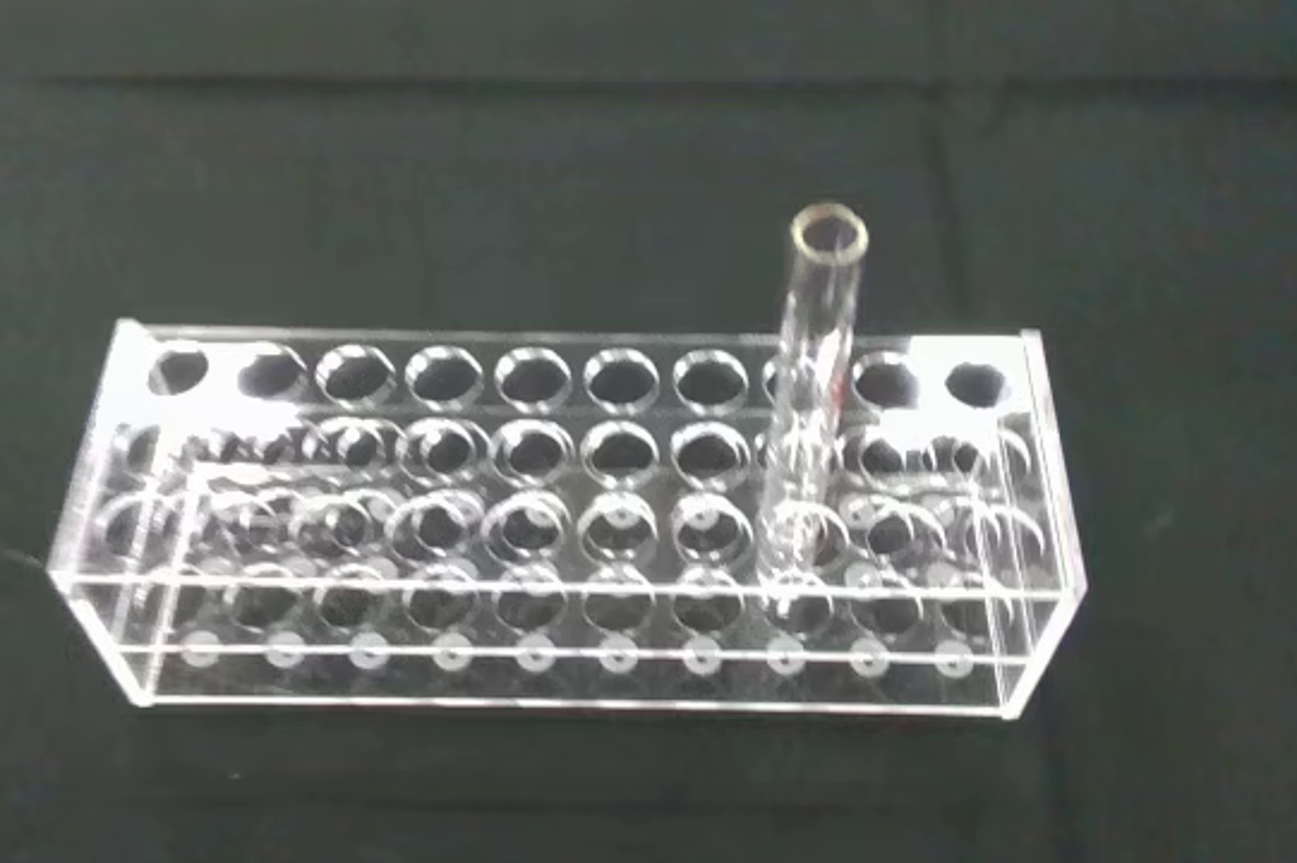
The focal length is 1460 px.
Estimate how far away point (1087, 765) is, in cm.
40.0
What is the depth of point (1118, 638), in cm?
42.1
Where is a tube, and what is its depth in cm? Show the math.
Position in the image: (811, 411)
Edge pixels: (772, 403), (840, 412)
Size in the image = sqrt((840 - 772)^2 + (412 - 403)^2) = 69 px
Real size: about 1.7 cm
Distance = focal length * real size / size in the image = 1460 * 1.7 / 69 = 36.0 cm
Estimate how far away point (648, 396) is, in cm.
38.9
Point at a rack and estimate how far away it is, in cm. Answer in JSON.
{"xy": [555, 528], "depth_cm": 39.0}
